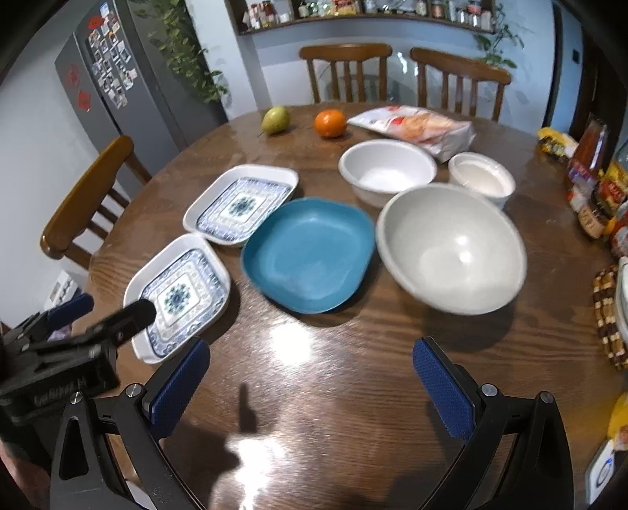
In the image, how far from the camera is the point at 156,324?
0.804 ft

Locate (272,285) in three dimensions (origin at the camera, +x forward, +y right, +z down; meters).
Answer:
(0.244, -0.040, 0.018)

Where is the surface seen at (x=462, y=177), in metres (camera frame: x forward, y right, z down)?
(0.247, 0.189, -0.115)

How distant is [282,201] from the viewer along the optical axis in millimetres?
300

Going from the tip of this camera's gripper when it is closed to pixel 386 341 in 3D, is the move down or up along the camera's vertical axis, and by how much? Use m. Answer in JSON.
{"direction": "down", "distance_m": 0.028}

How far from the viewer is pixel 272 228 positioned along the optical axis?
279mm

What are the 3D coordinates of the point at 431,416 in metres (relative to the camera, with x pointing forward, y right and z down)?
(0.155, 0.099, 0.122)

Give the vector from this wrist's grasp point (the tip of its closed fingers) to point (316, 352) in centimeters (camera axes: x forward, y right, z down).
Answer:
(7.6, 0.3, 3.8)

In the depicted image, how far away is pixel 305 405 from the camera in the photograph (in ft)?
0.593

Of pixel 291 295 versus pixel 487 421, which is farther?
pixel 291 295

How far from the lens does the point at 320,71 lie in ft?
3.372

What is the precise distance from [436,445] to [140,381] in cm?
30.9

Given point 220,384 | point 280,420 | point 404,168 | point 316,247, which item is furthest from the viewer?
point 404,168

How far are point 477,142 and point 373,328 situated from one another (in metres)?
0.444

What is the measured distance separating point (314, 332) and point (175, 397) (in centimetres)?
15.3

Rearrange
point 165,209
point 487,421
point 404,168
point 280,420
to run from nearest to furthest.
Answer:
point 487,421 < point 280,420 < point 404,168 < point 165,209

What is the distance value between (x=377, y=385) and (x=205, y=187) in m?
0.405

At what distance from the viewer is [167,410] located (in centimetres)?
6.6

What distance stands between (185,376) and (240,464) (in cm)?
14.5

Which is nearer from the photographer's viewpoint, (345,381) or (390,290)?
(345,381)

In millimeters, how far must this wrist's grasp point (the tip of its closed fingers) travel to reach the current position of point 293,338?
93

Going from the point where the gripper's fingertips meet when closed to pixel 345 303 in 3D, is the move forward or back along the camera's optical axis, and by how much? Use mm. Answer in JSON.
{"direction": "forward", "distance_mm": 98}

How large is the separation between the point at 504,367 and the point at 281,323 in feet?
0.731

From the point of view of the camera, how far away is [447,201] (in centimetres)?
21.7

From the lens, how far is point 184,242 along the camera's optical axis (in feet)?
0.975

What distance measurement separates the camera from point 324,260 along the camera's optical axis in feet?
0.831

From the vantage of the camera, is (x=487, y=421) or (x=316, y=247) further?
(x=316, y=247)
